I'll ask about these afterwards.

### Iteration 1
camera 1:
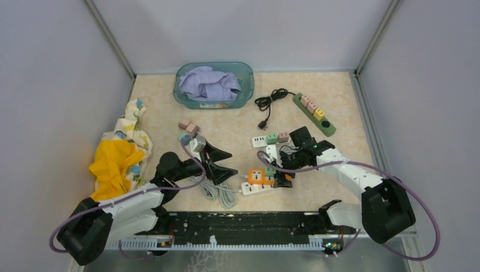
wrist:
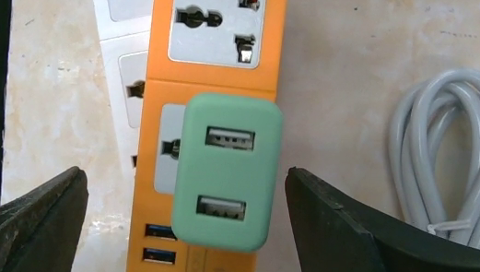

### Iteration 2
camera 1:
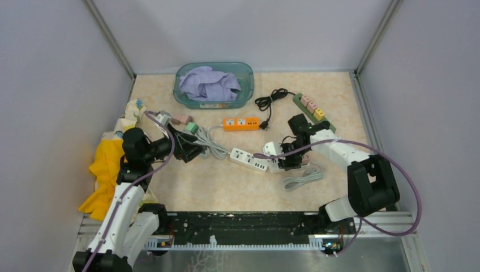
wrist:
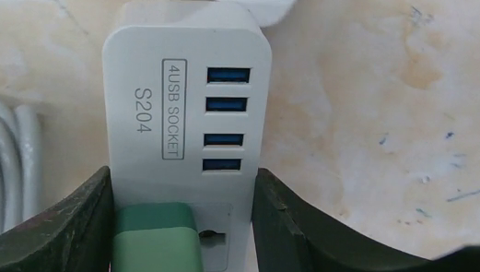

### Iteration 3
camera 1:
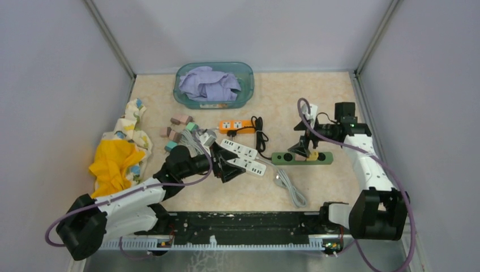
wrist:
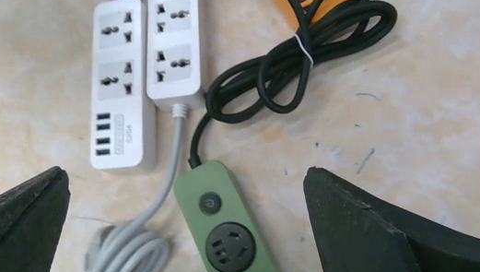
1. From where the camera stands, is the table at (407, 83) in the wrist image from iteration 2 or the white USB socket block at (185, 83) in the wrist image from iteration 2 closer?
white USB socket block
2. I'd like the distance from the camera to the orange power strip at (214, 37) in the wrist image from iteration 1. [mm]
144
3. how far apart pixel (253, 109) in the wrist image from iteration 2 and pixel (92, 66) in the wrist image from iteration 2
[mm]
82
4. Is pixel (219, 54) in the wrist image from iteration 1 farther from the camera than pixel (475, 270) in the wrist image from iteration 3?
yes
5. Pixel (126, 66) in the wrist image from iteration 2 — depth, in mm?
108
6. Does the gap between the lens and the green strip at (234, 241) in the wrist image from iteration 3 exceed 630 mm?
no
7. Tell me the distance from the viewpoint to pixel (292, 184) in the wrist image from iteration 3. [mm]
328
